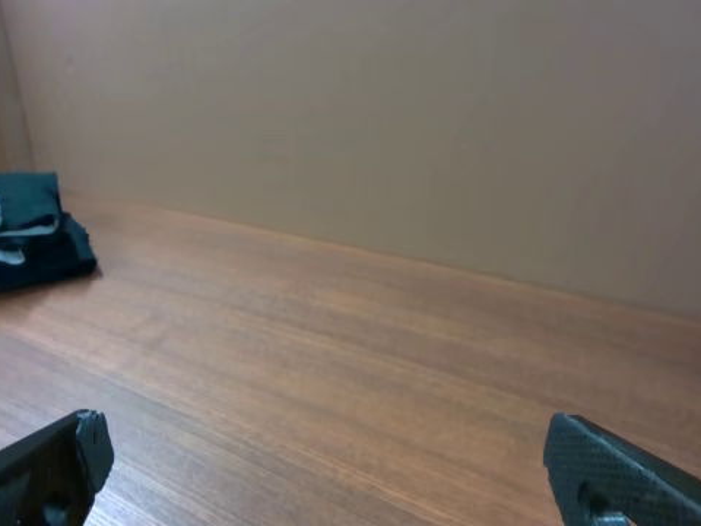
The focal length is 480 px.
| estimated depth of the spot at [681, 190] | 50 cm |
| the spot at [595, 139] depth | 52 cm |
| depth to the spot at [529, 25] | 50 cm |
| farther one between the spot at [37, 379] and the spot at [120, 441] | The spot at [37, 379] |
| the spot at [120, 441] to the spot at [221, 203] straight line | 49 cm |
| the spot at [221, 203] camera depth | 77 cm |
